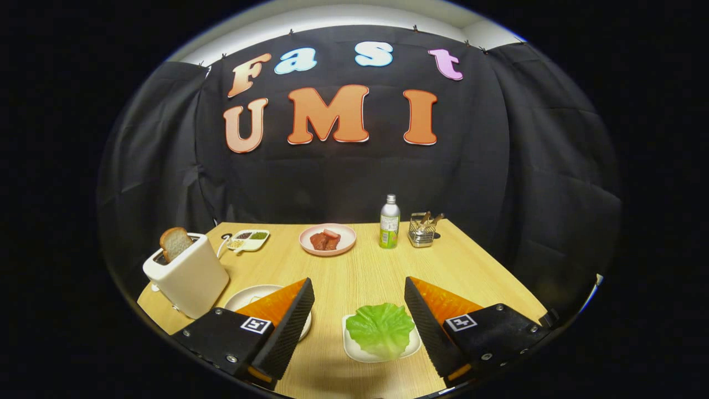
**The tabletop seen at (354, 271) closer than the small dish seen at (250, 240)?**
Yep

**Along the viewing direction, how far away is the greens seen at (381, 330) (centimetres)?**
About 27.1 centimetres

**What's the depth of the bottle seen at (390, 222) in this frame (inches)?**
About 21.8 inches

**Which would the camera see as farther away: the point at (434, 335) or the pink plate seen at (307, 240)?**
The pink plate seen at (307, 240)

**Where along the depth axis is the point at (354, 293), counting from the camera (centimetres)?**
About 39.6 centimetres

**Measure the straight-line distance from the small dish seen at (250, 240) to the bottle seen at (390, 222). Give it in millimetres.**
About 515 millimetres

